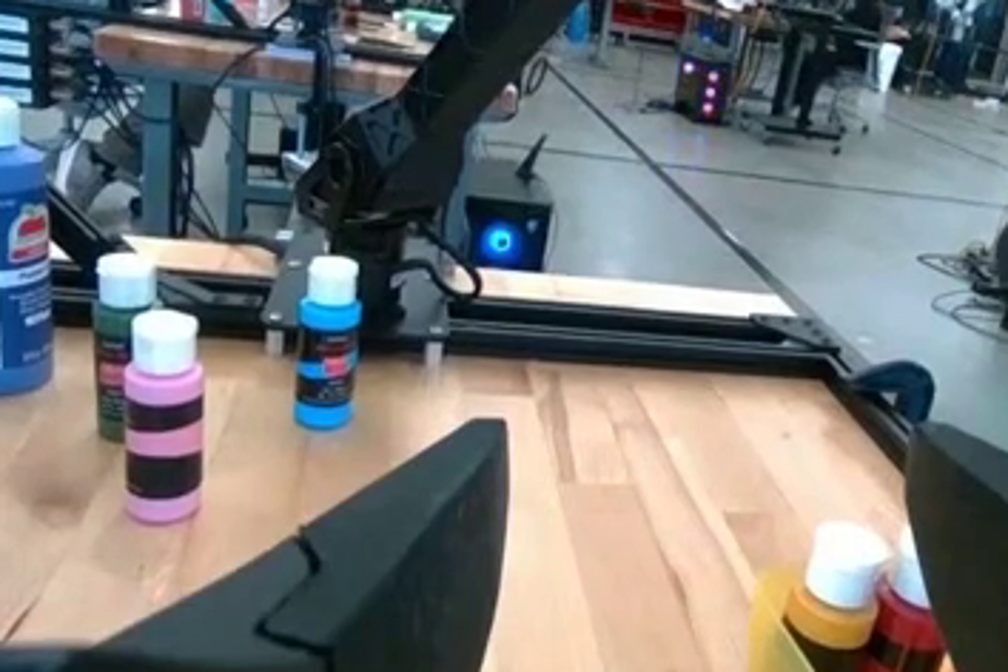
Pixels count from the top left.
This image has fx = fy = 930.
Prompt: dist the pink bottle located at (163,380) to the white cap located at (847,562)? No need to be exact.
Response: 31 cm

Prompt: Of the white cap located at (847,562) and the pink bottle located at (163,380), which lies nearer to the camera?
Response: The white cap

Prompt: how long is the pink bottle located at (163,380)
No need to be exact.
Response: 10 cm

